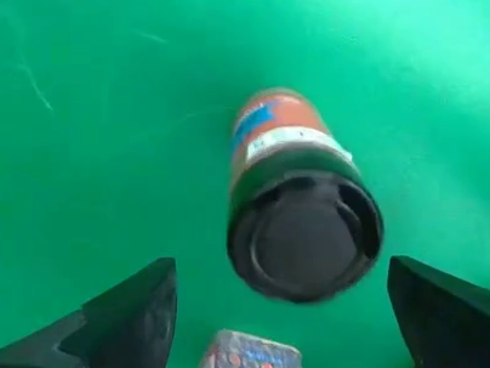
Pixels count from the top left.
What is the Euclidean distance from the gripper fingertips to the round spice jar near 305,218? Approx. 18mm.
